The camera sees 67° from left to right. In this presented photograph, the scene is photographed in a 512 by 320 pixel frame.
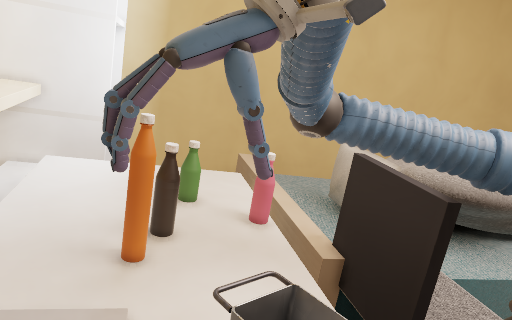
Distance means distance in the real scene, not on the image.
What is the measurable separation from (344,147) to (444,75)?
1529 mm

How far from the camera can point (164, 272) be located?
29.92 inches

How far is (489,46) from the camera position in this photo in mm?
3024

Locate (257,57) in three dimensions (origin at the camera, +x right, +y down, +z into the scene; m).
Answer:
(0.010, -0.691, 2.592)

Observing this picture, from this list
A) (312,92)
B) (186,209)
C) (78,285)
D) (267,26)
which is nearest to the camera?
(267,26)

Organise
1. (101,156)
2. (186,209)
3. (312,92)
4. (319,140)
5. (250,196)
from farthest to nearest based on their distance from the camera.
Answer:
1. (319,140)
2. (101,156)
3. (250,196)
4. (186,209)
5. (312,92)

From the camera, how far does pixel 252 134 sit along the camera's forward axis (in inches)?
14.38

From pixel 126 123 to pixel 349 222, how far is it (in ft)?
3.45

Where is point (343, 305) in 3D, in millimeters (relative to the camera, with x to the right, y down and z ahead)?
(316, 525, 1387)

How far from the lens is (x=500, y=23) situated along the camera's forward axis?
9.815 ft

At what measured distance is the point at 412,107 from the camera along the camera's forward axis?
3002 mm

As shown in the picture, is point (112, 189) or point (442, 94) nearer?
point (112, 189)

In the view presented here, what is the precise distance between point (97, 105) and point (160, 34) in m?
1.02

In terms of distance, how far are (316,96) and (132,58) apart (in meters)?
2.03

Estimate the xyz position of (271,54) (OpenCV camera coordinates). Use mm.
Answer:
(105, -716, 2610)

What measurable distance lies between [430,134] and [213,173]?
860 millimetres

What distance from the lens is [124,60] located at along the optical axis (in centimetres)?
239.1

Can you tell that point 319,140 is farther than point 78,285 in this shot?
Yes

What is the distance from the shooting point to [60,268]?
714 mm

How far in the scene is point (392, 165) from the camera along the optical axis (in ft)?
5.40

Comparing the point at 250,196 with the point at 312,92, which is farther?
the point at 250,196

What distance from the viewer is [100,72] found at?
1.52 metres

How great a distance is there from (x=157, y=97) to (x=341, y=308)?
1741 mm
